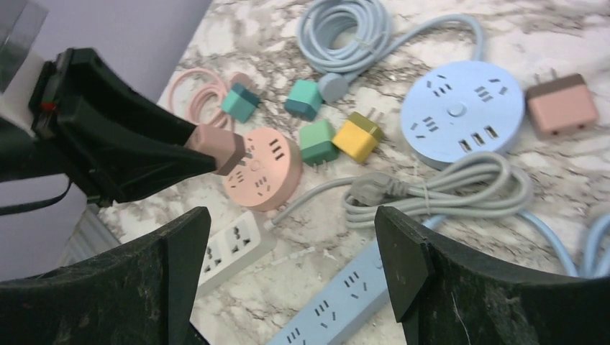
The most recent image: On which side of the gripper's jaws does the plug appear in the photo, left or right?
Right

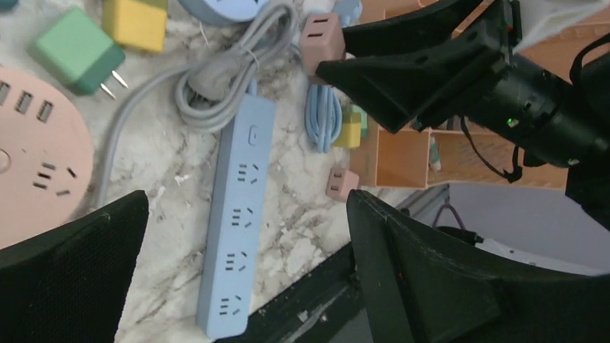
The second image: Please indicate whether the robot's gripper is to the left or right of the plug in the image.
Right

